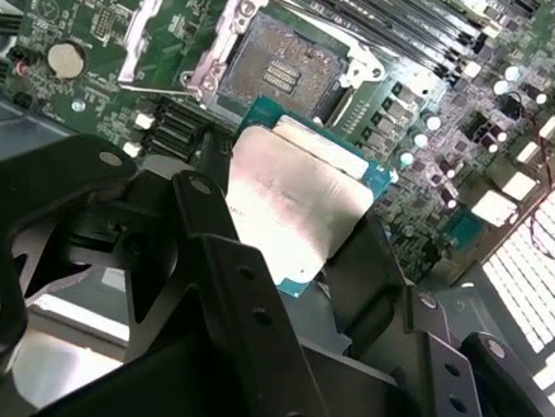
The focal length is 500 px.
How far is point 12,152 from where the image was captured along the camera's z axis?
0.27m

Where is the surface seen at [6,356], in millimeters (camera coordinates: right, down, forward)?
(-34, 19, 61)

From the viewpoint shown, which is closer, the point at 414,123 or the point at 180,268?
the point at 180,268

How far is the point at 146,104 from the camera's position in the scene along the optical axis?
289 millimetres

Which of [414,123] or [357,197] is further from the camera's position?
[414,123]

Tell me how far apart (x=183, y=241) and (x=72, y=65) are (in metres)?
0.23

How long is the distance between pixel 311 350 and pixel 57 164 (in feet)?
0.20

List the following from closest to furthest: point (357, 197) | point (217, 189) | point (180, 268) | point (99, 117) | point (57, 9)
point (180, 268) < point (217, 189) < point (357, 197) < point (57, 9) < point (99, 117)

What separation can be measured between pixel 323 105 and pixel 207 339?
0.791 ft

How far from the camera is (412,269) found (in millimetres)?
366

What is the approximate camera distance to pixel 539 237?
28.7 cm

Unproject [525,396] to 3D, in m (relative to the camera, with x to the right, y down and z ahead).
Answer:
(0.050, 0.038, 0.103)

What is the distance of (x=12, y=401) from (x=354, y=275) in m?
0.10

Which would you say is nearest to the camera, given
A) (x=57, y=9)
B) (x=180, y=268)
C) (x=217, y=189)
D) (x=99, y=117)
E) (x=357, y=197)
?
(x=180, y=268)

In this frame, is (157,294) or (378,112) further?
(378,112)

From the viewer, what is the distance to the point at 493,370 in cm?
10.9

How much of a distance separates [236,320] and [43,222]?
0.125ft

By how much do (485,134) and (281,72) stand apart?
0.13 metres

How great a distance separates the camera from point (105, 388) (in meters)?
0.07

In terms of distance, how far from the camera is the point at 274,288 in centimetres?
8.9

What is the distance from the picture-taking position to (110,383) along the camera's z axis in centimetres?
6.7

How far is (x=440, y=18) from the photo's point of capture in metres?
0.28

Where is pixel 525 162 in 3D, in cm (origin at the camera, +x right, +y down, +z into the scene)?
(14.9, -2.7, 31.0)
